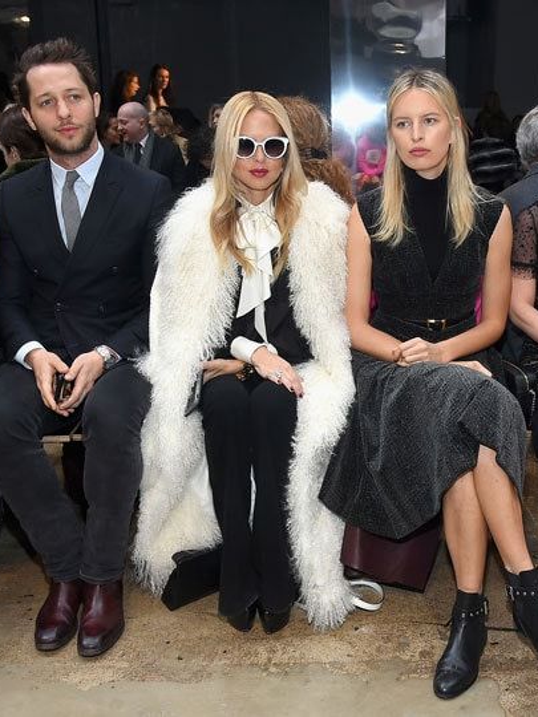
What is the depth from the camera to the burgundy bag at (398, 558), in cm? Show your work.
Edges: (341, 552), (439, 552)
Actual size across the view ≈ 32.4 cm
Size in the image = 439 - 341 = 98 px
Focal length ≈ 850 px
Distance = focal length * actual size / size in the image = 850 * 32.4 / 98 = 281.0 cm
